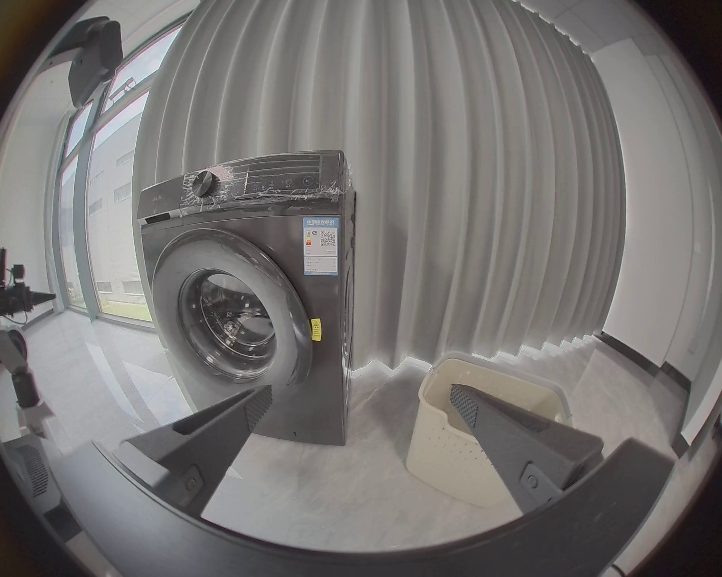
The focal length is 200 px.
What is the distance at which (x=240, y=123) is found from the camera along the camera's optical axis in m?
0.613

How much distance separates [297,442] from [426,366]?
716mm

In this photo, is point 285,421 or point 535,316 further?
point 535,316

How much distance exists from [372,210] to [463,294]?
579mm

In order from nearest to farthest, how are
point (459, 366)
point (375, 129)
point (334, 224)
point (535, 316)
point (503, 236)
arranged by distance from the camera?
point (334, 224) → point (459, 366) → point (375, 129) → point (503, 236) → point (535, 316)

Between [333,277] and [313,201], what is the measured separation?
0.146 metres

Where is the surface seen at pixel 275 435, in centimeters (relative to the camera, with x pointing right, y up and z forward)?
(-29.5, -50.9, 54.0)

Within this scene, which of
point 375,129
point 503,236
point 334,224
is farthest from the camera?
point 503,236

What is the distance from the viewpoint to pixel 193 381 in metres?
0.479

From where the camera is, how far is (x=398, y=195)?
740 mm

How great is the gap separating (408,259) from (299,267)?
54.1 cm

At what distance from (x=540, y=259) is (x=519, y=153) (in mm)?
541

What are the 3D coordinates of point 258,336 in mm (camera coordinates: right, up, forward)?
(-294, -138, 513)

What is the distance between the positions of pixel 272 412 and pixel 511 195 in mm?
1279

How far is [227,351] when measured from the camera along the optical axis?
0.515 metres

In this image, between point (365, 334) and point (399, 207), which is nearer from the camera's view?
point (399, 207)

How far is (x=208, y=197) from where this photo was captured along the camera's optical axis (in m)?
0.316

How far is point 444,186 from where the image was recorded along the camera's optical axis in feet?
2.430

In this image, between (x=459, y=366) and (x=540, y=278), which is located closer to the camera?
(x=459, y=366)

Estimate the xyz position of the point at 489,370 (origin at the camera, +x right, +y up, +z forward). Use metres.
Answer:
(0.374, -0.241, 0.481)

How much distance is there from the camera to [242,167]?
312 millimetres

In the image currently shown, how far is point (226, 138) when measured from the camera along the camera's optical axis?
0.607 meters

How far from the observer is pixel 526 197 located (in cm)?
70.6
